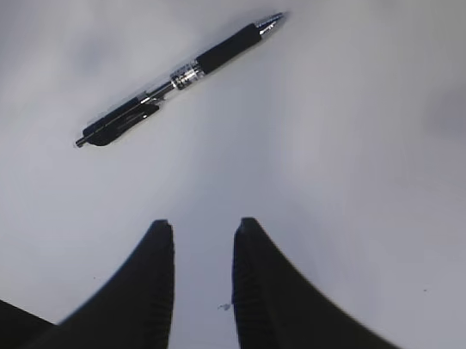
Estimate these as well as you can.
How far left/right must the TCP travel to sit in line with the pen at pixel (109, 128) (centimetres)? Format: JSON Count right as positive.

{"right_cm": -5.3}

Robot self-check: advance 7 centimeters in gripper direction; still short of the pen? Format: JSON

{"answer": true}

